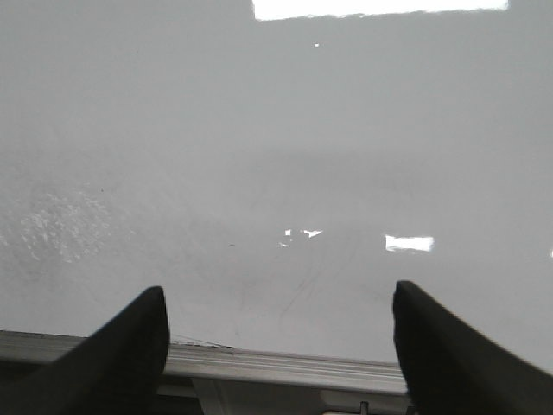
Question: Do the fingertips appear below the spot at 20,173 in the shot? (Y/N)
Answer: Y

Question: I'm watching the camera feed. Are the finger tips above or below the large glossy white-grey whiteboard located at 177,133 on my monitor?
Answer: below

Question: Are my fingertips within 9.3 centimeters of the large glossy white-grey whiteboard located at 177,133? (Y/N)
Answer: N

